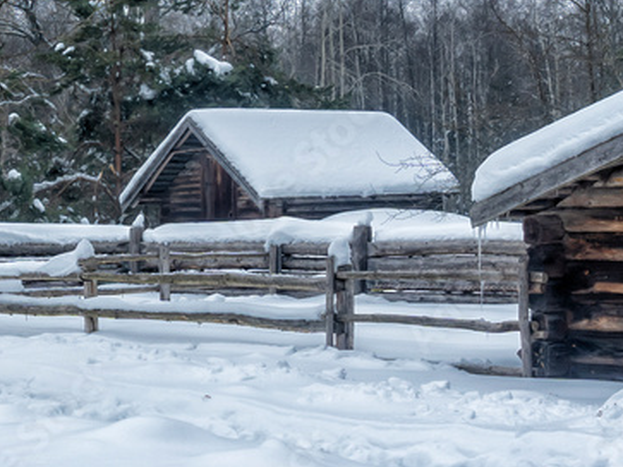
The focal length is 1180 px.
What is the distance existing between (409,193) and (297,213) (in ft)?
9.23

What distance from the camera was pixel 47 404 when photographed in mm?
8592

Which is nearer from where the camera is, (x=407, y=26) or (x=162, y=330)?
(x=162, y=330)

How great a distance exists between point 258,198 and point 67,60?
26.5ft

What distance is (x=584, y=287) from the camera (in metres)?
11.0

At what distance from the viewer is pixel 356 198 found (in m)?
26.7

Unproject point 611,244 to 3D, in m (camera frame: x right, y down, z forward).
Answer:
(2.55, 0.08, 10.90)

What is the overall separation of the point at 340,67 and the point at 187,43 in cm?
1335

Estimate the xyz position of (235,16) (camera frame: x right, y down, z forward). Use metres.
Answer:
(-2.85, -8.31, 44.97)

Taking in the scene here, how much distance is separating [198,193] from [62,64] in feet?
17.7

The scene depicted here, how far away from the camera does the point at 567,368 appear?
1108cm

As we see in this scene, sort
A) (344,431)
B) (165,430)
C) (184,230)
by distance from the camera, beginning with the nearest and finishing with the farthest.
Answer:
(165,430) < (344,431) < (184,230)

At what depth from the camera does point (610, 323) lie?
35.6 ft

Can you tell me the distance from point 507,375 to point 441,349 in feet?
6.68

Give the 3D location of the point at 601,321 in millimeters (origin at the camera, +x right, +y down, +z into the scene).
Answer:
(2452, 743, 10890)

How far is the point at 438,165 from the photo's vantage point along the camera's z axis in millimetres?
25580

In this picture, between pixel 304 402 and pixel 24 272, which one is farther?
pixel 24 272

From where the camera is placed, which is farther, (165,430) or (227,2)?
(227,2)

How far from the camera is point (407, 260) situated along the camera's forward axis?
19578mm

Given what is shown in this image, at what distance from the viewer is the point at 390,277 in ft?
40.0

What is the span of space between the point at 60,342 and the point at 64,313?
1.66 meters

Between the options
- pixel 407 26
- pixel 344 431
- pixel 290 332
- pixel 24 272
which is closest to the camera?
pixel 344 431

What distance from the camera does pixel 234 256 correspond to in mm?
21219
